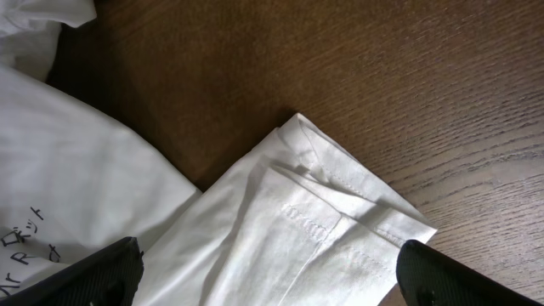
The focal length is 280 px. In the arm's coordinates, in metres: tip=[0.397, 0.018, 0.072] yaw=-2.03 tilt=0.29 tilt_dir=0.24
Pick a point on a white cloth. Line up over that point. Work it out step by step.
White cloth: pixel (287, 238)
Where the gripper would land: (294, 182)
Error right in the image ≈ -0.003 m
Error up in the image ≈ -0.038 m
Image right, in the arm's axes = (cos(yaw), sin(yaw)) = (cos(-2.03), sin(-2.03)) = (-0.443, -0.896)
Image up, in the arm's axes = (-sin(yaw), cos(yaw)) = (0.896, -0.443)
Move = error right * image right + error up * image up = -0.003 * (-0.443, -0.896) + (-0.038) * (0.896, -0.443) = (-0.033, 0.020) m
Target = tip + move = (0.397, 0.018) + (-0.033, 0.020) = (0.364, 0.038) m
Length of the move = sqrt((-0.033)^2 + 0.020^2) = 0.039 m
Lined up to begin with (within 0.02 m)? 0.039 >= 0.02, so no
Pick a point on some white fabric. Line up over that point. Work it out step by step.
White fabric: pixel (83, 172)
Where the gripper would land: (294, 182)
Error right in the image ≈ -0.152 m
Error up in the image ≈ -0.002 m
Image right, in the arm's axes = (cos(yaw), sin(yaw)) = (cos(-2.03), sin(-2.03)) = (-0.443, -0.896)
Image up, in the arm's axes = (-sin(yaw), cos(yaw)) = (0.896, -0.443)
Move = error right * image right + error up * image up = -0.152 * (-0.443, -0.896) + (-0.002) * (0.896, -0.443) = (0.066, 0.137) m
Target = tip + move = (0.397, 0.018) + (0.066, 0.137) = (0.463, 0.155) m
Length of the move = sqrt(0.066^2 + 0.137^2) = 0.152 m
Lined up to begin with (within 0.02 m)? 0.152 >= 0.02, so no
